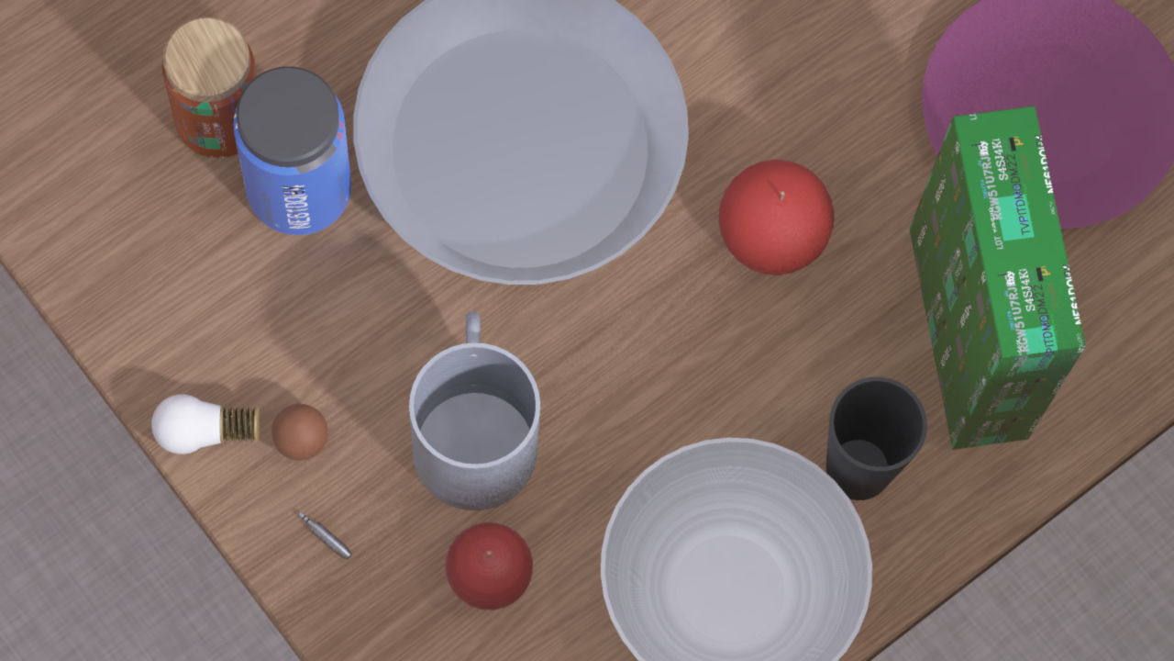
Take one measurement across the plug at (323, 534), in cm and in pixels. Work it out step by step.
Real span: about 4.8 cm
Opposite edges: (299, 513), (350, 557)
Span in the image = sqrt((350 - 299)^2 + (557 - 513)^2) = 67 px
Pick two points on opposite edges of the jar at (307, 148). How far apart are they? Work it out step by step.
Real span: about 7.3 cm
Opposite edges: (240, 157), (346, 144)
Span in the image = sqrt((346 - 240)^2 + (157 - 144)^2) = 107 px
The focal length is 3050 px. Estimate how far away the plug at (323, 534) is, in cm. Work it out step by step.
Depth = focal length * real span / span in the image = 3050 * 4.8 / 67 = 218.5 cm
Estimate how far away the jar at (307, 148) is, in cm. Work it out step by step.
Depth = focal length * real span / span in the image = 3050 * 7.3 / 107 = 208.1 cm
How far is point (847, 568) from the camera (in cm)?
209.6
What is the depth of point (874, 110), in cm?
224.4
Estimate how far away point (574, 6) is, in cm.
222.9
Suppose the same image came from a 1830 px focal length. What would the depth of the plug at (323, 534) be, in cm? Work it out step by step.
Depth = focal length * real span / span in the image = 1830 * 4.8 / 67 = 131.1 cm
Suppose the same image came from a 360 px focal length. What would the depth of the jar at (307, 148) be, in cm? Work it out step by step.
Depth = focal length * real span / span in the image = 360 * 7.3 / 107 = 24.6 cm
